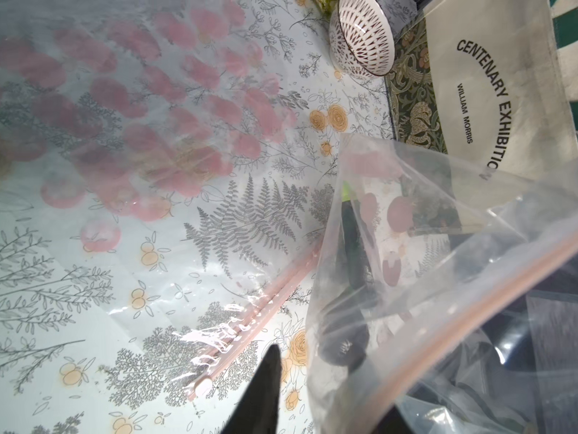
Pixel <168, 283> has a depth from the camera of 24.1 centimetres.
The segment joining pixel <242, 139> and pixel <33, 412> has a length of 26.7 centimetres.
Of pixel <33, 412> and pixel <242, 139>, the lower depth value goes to pixel <33, 412>.
